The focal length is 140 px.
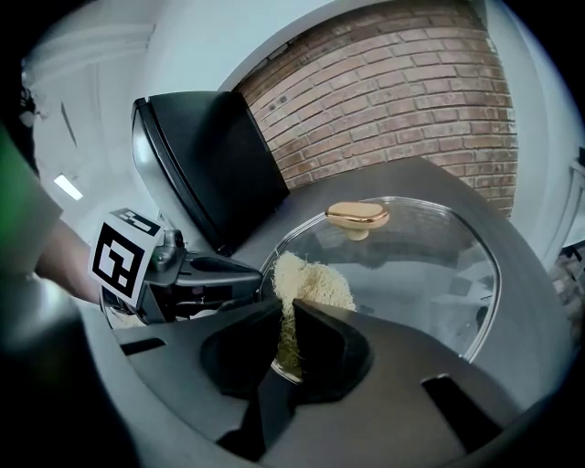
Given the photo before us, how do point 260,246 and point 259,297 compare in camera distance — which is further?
point 260,246

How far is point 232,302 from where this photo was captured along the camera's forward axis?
14.4cm

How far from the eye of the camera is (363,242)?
188mm

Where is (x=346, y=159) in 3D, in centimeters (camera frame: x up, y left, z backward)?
(32.5, -25.2, -56.9)

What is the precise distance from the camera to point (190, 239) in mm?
370

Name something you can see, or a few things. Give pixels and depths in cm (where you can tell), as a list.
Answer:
- lid (430, 264)
- knob (358, 215): 12.4 cm

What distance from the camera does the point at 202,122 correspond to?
0.935ft

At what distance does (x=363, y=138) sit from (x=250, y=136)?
45.6 cm

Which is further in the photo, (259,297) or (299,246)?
(299,246)

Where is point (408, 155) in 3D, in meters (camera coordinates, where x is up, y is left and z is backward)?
(0.311, -0.485, -0.433)

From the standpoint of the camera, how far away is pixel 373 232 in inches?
7.67

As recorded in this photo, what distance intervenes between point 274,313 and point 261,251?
213mm

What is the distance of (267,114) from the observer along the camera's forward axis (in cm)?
58.6

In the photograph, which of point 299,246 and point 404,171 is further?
point 404,171

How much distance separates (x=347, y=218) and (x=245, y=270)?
142 mm

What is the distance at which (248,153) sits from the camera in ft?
1.353

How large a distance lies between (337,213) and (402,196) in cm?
21.0

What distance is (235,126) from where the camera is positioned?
37.2cm
